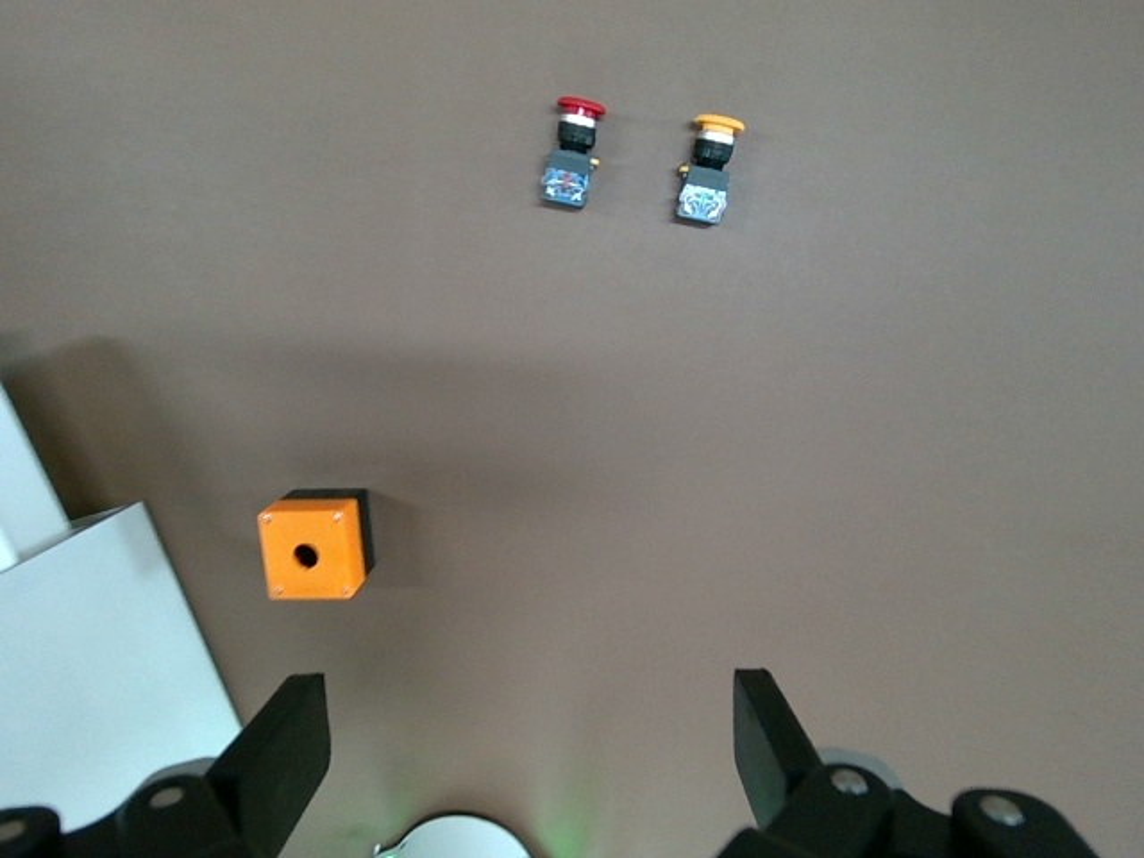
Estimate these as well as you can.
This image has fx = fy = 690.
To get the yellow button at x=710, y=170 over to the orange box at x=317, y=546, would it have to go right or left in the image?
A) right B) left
B
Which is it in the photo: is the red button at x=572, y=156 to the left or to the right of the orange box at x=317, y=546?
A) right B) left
A
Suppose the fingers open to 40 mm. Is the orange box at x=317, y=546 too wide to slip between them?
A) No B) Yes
B
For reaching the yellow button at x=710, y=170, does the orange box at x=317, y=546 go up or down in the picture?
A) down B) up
B
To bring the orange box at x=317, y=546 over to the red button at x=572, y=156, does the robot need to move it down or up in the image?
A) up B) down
A
